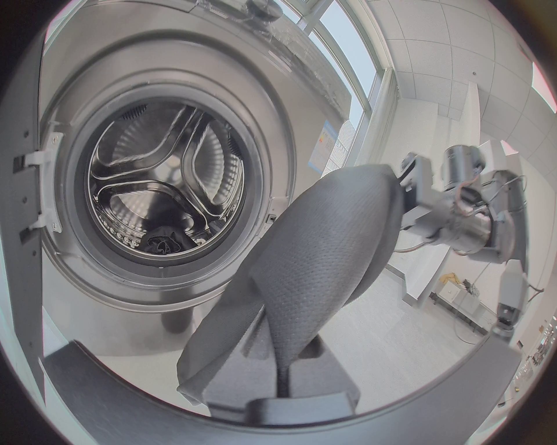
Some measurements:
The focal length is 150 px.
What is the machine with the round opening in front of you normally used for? It is normally used for washing clothes.
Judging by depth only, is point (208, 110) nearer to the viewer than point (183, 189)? yes
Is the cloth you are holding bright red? No, the cloth is dark grey.
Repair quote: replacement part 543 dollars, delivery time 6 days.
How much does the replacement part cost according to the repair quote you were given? The replacement part costs 543 dollars.
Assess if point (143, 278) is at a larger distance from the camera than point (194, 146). no
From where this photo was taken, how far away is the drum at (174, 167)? around 38 centimeters
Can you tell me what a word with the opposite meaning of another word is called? An antonym
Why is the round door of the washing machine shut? It isn't shut; it's open.
